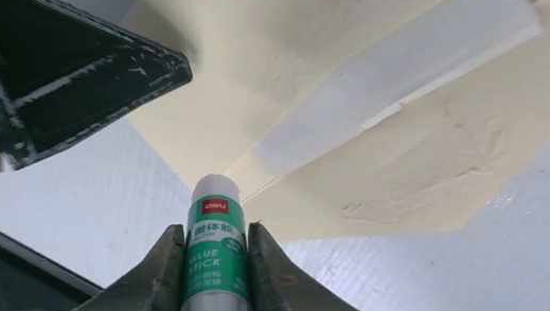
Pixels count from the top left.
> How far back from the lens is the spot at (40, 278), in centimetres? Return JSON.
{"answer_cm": 32}
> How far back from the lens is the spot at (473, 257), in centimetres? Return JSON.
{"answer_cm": 22}
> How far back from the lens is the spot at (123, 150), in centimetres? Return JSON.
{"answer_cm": 25}
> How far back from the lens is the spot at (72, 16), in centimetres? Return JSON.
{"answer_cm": 16}
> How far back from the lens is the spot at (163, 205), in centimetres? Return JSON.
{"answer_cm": 26}
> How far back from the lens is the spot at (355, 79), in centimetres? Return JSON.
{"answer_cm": 20}
